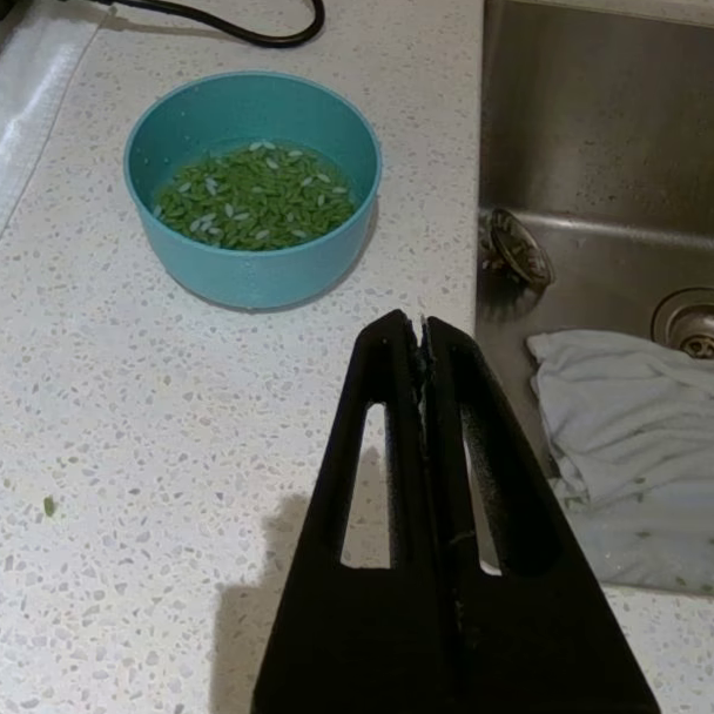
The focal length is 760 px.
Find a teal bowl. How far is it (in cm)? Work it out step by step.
Position in the image: (234, 109)
Opposite edges: (253, 72), (253, 309)
Span in the image = 309 - 72 = 237 px
True span ~ 10.6 cm
Depth = focal length * true span / span in the image = 760 * 10.6 / 237 = 34.0 cm
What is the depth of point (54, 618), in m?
0.27
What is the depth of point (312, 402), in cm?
32.3
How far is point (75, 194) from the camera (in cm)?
37.0
